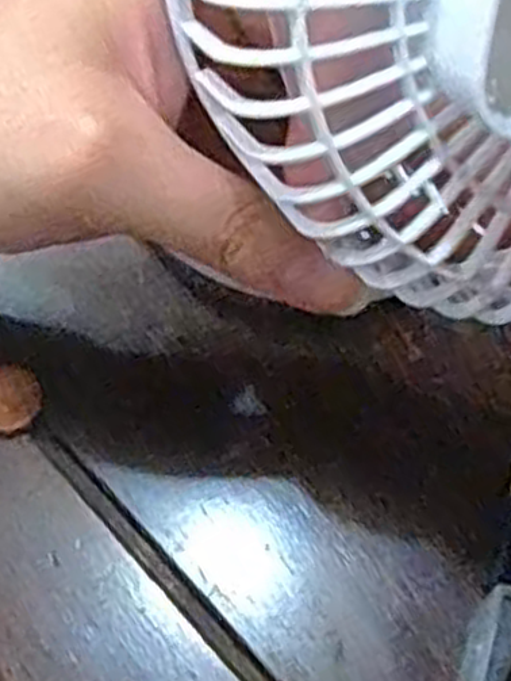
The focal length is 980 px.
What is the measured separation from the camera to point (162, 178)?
201 mm

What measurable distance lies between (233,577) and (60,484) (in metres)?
0.060

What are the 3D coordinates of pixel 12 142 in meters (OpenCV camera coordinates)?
(-0.048, -0.039, 0.200)

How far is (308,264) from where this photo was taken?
0.699 feet

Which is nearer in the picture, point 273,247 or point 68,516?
point 273,247

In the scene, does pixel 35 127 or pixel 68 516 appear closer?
pixel 35 127

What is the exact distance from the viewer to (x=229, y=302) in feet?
1.023

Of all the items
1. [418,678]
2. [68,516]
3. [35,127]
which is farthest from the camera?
[68,516]

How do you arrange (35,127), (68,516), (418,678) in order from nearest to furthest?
(35,127)
(418,678)
(68,516)

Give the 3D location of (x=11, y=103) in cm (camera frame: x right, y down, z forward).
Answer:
(-4.9, -4.7, 20.2)

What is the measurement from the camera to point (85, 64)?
204mm

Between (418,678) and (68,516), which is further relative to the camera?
(68,516)

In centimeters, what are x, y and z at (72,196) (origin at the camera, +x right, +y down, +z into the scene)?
(-3.7, -2.9, 20.3)

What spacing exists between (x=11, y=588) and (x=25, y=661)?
21 millimetres

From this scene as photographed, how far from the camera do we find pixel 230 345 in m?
0.310

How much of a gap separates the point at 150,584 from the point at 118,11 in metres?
0.158

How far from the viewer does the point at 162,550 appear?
0.285 meters

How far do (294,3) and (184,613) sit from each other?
17.8 centimetres

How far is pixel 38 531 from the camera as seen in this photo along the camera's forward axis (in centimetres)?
28.7

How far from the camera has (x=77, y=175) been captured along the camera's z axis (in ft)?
0.654

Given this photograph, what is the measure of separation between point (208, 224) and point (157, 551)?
4.64 inches

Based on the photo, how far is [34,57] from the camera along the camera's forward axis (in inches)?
8.06

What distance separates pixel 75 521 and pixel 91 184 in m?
0.124
